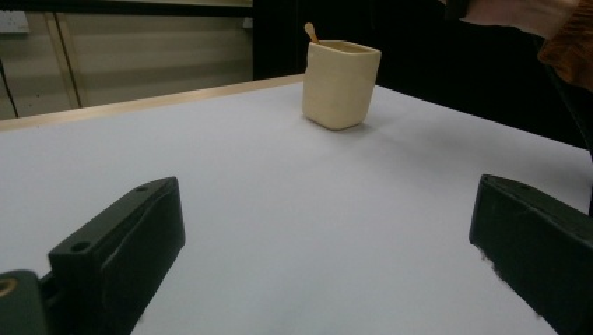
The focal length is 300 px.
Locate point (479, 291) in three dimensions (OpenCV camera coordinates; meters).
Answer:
(0.135, 0.091, 0.221)

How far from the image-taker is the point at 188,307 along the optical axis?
0.18 m

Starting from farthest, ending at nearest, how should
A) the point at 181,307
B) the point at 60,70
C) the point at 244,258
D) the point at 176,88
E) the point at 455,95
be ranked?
the point at 176,88 > the point at 60,70 > the point at 455,95 > the point at 244,258 > the point at 181,307

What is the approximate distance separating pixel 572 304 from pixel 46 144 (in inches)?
16.49

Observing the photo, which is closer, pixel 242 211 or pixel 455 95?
pixel 242 211

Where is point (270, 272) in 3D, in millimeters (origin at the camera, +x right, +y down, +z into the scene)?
(-18, 75, 215)

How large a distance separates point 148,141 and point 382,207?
0.27 meters

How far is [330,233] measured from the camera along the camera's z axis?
255 mm

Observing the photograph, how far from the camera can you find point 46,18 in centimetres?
111.3

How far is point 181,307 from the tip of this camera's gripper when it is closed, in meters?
0.13

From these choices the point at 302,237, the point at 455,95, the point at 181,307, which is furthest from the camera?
the point at 455,95

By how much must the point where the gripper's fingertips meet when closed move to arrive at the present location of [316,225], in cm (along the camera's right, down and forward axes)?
(0.8, 4.4, 15.0)

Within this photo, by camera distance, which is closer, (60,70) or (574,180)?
(574,180)

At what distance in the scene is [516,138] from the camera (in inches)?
19.70

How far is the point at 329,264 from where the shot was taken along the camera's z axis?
0.23 m

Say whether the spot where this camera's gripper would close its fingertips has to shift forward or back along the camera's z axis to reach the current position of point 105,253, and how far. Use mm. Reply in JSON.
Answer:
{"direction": "back", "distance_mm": 53}

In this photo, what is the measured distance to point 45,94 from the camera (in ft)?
3.93

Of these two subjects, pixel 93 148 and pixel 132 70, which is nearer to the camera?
pixel 93 148

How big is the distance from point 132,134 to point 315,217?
0.811 feet

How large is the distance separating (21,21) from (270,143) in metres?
1.25

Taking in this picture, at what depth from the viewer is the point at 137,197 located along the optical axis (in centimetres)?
7.8

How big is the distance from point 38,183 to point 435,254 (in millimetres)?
349

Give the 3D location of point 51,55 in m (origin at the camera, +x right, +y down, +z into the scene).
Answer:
(-0.947, -0.436, 1.163)

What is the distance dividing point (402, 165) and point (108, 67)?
4.688ft

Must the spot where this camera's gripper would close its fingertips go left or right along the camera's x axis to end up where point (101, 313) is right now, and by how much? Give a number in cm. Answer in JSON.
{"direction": "left", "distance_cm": 4.8}

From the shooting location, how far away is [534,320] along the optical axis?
20.5 cm

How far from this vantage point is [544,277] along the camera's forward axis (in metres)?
0.07
